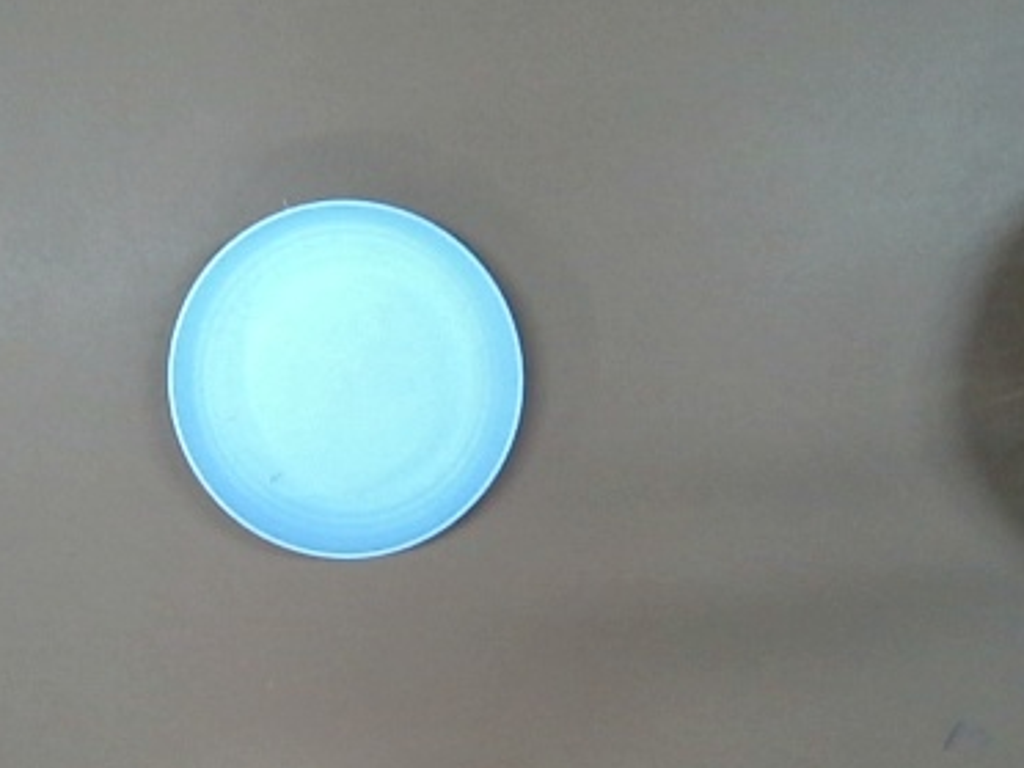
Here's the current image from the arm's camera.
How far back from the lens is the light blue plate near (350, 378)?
614 mm

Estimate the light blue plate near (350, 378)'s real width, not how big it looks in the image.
200 mm

